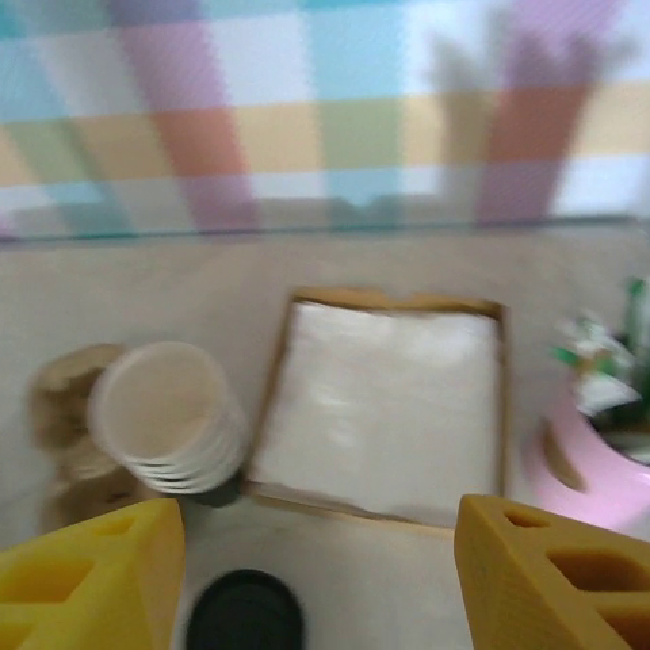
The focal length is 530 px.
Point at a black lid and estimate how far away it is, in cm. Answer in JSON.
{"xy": [248, 610], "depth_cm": 37.7}
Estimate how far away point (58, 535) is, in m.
0.077
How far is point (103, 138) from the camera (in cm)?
58.5
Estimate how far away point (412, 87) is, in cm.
50.9
